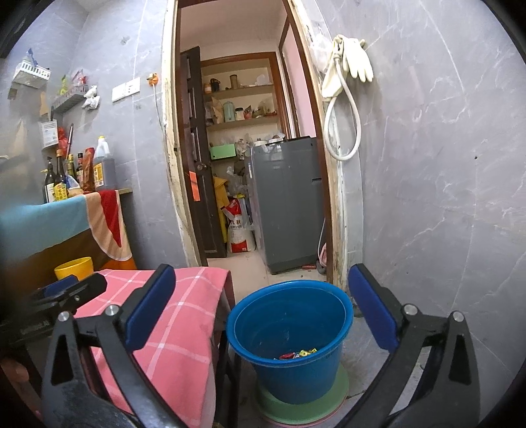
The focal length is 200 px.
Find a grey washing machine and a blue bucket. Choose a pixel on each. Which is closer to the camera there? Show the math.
Grey washing machine: pixel (283, 175), depth ≈ 120.8 cm
Blue bucket: pixel (287, 317), depth ≈ 50.1 cm
Comparison: 50.1 < 120.8
Answer: blue bucket
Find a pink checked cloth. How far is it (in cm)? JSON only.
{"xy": [176, 357], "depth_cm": 19.9}
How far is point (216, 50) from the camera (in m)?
1.74
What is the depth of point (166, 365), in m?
0.18
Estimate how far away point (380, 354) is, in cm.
53.1
